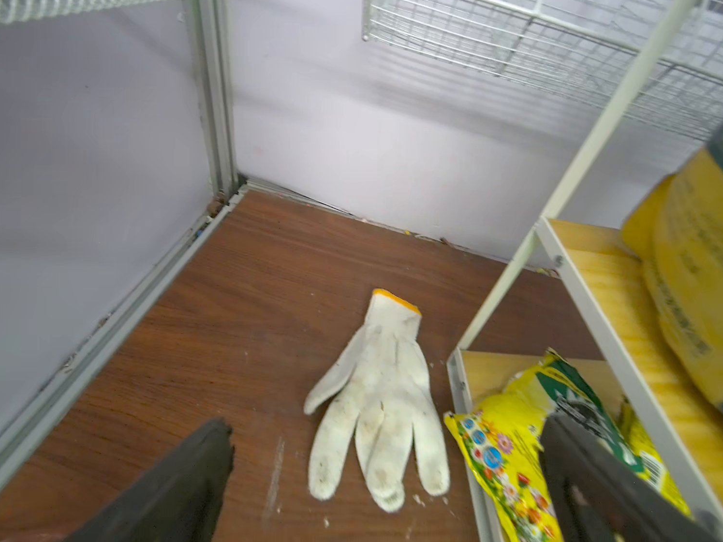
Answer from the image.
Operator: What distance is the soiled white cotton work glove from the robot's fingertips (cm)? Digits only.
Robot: 22.9
